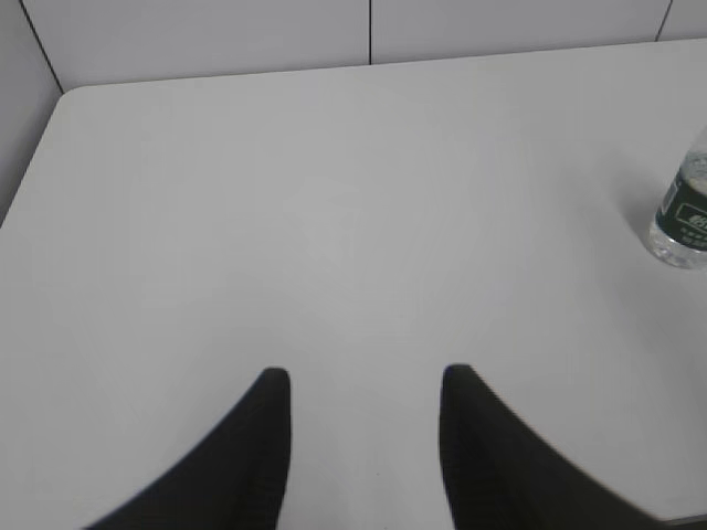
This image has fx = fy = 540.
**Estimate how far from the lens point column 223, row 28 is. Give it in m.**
0.665 metres

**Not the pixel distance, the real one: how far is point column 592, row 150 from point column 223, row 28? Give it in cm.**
45.2 centimetres

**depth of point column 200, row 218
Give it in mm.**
526 millimetres

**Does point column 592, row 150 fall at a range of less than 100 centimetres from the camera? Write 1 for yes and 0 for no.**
1

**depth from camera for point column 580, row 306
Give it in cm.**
44.7 centimetres

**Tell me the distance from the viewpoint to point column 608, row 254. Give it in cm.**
48.6 centimetres

